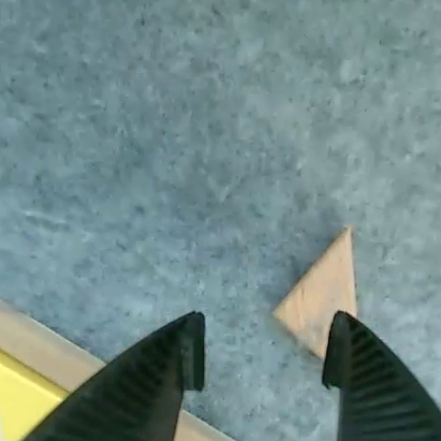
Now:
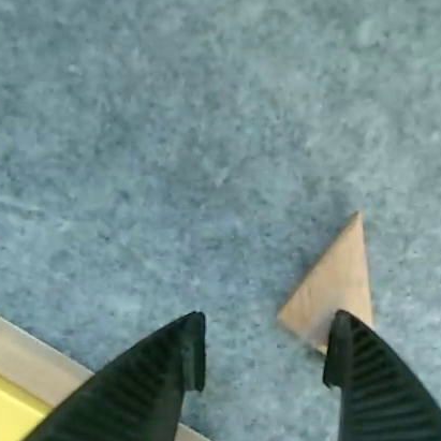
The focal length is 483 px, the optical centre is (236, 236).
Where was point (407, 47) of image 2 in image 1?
[382, 83]
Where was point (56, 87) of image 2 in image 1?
[81, 117]
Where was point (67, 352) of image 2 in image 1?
[88, 349]
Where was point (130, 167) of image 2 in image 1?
[144, 186]
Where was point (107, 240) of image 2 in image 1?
[124, 249]
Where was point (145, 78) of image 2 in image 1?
[158, 109]
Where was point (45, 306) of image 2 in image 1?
[69, 307]
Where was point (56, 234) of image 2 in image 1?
[79, 244]
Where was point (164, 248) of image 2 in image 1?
[174, 256]
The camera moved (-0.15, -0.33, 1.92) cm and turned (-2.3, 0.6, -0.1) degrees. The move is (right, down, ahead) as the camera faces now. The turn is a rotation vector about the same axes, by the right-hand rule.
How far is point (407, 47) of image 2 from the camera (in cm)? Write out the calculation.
Same point in image 1: (382, 83)
Lens distortion: small
Without the rotation = (382, 83) rotated by (2.3, -0.6, 0.1) degrees = (379, 62)
Shift in x = 379 - 407 = -28 px
Pixels from centre = 379 - 236 = 143 px
Depth = (focal length * move right - pixels from centre * move ahead) / shift = (483 * (-0.15) - 143 * 1.92) / (-28) = (-72.45 - 274.56) / (-28) = -347.01 / (-28) = 12.4 cm
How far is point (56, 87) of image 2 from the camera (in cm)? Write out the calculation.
Same point in image 1: (81, 117)
Lens distortion: small
Without the rotation = (81, 117) rotated by (2.3, -0.6, 0.1) degrees = (74, 95)
Shift in x = 74 - 56 = 18 px
Pixels from centre = 74 - 236 = -162 px
Depth = (focal length * move right - pixels from centre * move ahead) / shift = (483 * (-0.15) - (-162) * 1.92) / 18 = (-72.45 - (-311.04)) / 18 = 238.59 / 18 = 13.3 cm
